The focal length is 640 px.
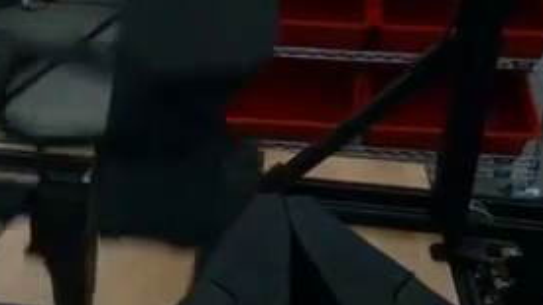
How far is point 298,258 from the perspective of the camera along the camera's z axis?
8.6 cm

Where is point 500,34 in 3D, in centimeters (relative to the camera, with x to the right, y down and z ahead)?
(22.2, -11.5, 63.0)

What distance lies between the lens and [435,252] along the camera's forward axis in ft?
2.37

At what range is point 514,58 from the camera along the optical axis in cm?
194.2

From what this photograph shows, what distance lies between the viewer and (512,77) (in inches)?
81.91

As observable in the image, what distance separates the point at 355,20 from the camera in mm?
1960

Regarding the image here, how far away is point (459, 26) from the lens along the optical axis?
0.63m

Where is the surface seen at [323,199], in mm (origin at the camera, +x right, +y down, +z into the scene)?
(63, 58, 798)

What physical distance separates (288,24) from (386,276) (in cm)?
185.9

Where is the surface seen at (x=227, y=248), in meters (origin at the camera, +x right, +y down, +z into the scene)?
(-0.006, 0.013, 0.084)

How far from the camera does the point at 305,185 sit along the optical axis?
2.675 ft

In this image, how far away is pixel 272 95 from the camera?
2.00 m

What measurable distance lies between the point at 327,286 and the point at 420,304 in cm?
1.1

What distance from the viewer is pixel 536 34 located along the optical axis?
1.91 metres

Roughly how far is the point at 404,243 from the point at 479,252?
81mm
